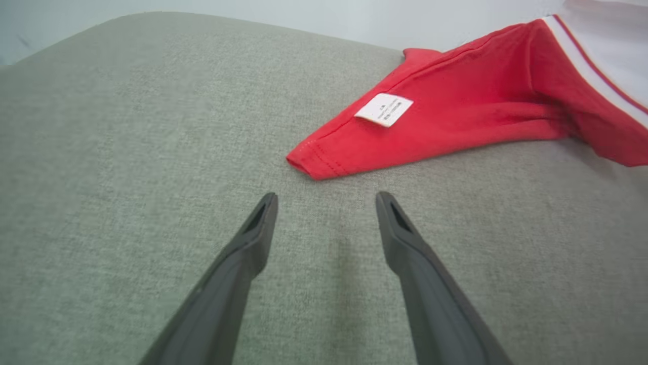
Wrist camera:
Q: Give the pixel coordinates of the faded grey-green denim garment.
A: Not in the image.
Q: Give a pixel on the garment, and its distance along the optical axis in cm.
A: (455, 116), 20.6 cm
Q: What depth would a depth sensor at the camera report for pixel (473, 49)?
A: 22.3 cm.
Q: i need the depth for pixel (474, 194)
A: 16.8 cm.
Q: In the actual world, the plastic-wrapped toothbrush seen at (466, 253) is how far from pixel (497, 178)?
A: Not in this picture.
